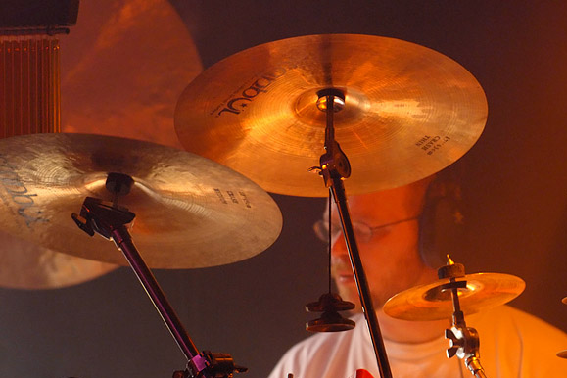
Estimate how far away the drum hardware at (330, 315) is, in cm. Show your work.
Edges: (305, 307), (354, 307)
True span: about 6.9 cm
Span in the image = 354 - 305 = 49 px
Focal length: about 6120 px
Distance from the camera = focal length * true span / span in the image = 6120 * 6.9 / 49 = 861.8 cm
